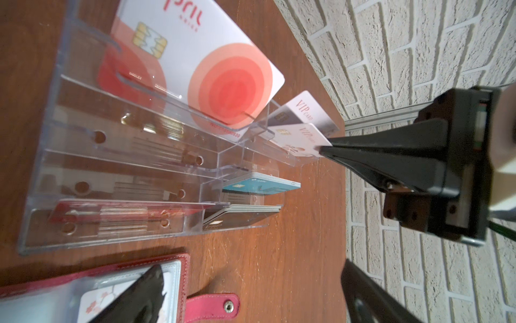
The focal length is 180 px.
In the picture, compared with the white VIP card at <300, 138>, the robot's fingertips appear lower.
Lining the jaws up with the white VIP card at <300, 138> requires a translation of 4.2 centimetres right and 3.9 centimetres up.
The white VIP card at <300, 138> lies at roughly 15.5 centimetres from the camera.
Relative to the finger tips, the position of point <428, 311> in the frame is lower.
